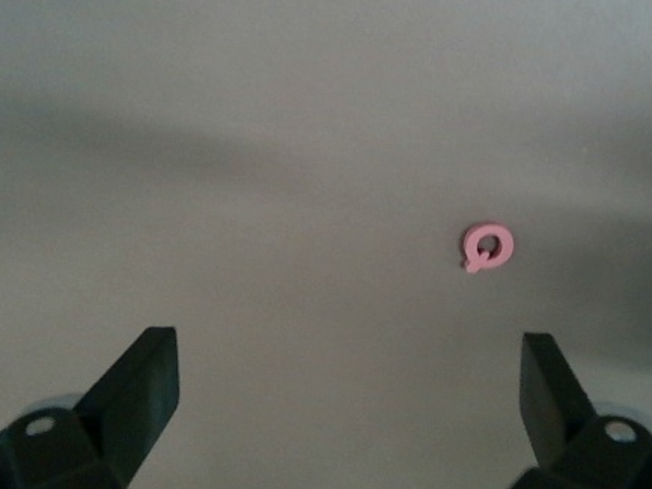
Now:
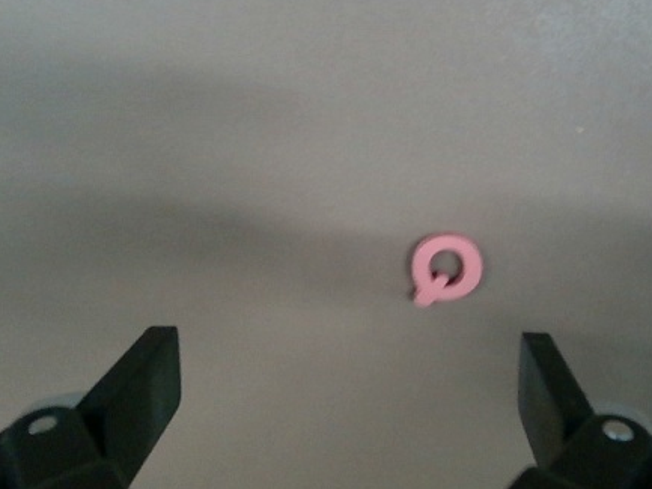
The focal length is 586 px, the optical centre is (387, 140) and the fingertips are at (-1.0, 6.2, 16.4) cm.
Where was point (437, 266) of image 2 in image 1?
[482, 245]
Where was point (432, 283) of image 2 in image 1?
[479, 257]
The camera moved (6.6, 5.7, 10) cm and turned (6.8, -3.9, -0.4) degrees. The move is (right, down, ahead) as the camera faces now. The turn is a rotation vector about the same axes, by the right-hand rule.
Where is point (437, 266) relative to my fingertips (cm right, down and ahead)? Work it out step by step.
Match in image 1: (482, 245)
Lens distortion: small
With the camera's turn undone = (482, 245) rotated by (-6.8, 3.9, 0.4) degrees = (526, 322)
Disparity in x = 526 − 437 = 89 px
Pixels from centre = 526 − 387 = 139 px
Depth = (focal length × move right − pixels from centre × move ahead) ÷ disparity = (586 × 6.6 − 139 × 10) ÷ 89 = (3867.6 − 1390) ÷ 89 = 2477.6 ÷ 89 = 27.8 cm
Right of the camera = (x − centre x) × depth ÷ focal length = (437 − 387) × 27.8 ÷ 586 = 2.4 cm
Down from the camera = (y − centre y) × depth ÷ focal length = (266 − 140) × 27.8 ÷ 586 = 6.0 cm
Offset = (right, down, depth) − fingertips = (2.4, 6.0, 27.8) − (-1.0, 6.2, 16.4) = (3.4, -0.2, 11.4) cm
Is that point where the fingertips would close? no
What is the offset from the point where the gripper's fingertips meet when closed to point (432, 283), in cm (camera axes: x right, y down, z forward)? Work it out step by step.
Match in image 1: (479, 257)
Lens distortion: small
With the camera's turn undone = (479, 257) rotated by (-6.8, 3.9, 0.4) degrees = (523, 334)
Disparity in x = 523 − 432 = 91 px
Pixels from centre = 523 − 387 = 136 px
Depth = (focal length × move right − pixels from centre × move ahead) ÷ disparity = (586 × 6.6 − 136 × 10) ÷ 91 = (3867.6 − 1360) ÷ 91 = 2507.6 ÷ 91 = 27.6 cm
Right of the camera = (x − centre x) × depth ÷ focal length = (432 − 387) × 27.6 ÷ 586 = 2.1 cm
Down from the camera = (y − centre y) × depth ÷ focal length = (283 − 140) × 27.6 ÷ 586 = 6.7 cm
Offset = (right, down, depth) − fingertips = (2.1, 6.7, 27.6) − (-1.0, 6.2, 16.4) = (3.1, 0.5, 11.2) cm
Is that point where the fingertips would close? no
